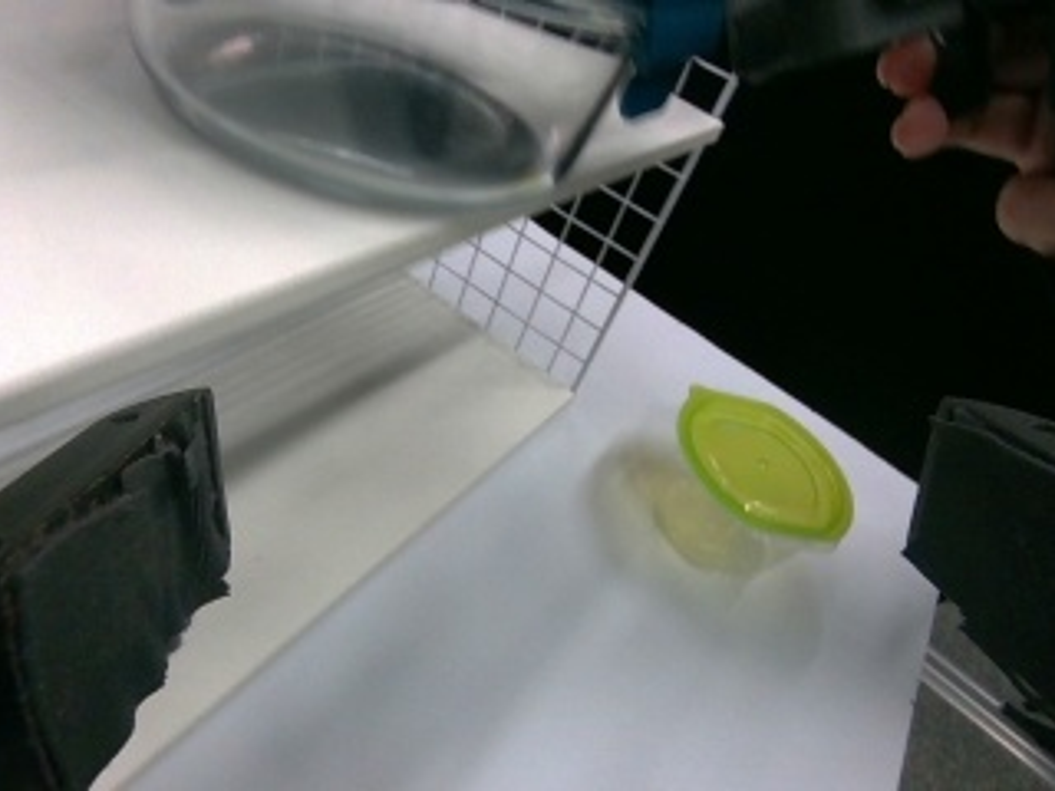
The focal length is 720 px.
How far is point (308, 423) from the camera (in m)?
0.366
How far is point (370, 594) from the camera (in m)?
0.325
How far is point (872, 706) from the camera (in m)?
0.369
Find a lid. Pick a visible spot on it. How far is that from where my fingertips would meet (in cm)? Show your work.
Where the fingertips would meet: pixel (566, 436), depth ~ 11.2 cm
Lid: pixel (769, 472), depth ~ 38.8 cm
Forward = object depth - fingertip depth = 38.8 - 11.2 = 27.6 cm
Right of the fingertips ~ 13.7 cm
Down from the fingertips ~ 3.6 cm
Straight-line distance = sqrt(forward**2 + right**2 + down**2) = sqrt(27.6**2 + 13.7**2 + 3.6**2) = 31.0 cm
